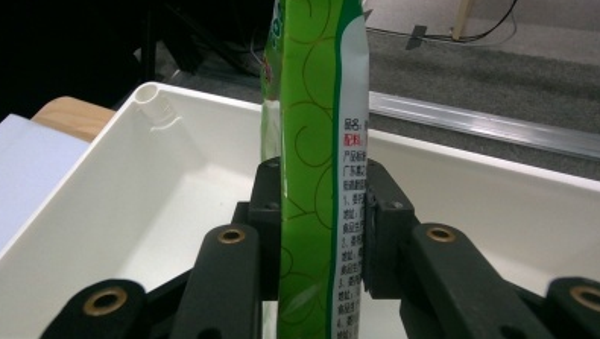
[INFO] farther one between the spot at pixel (517, 73) and the white bin @ (129, 181): The spot at pixel (517, 73).
[INFO] depth of the spot at pixel (284, 330): 8 cm.
[INFO] the green snack packet @ (319, 175) depth (from camera): 8 cm.
[INFO] Euclidean the green snack packet @ (319, 175)–the white bin @ (129, 181): 20 cm.
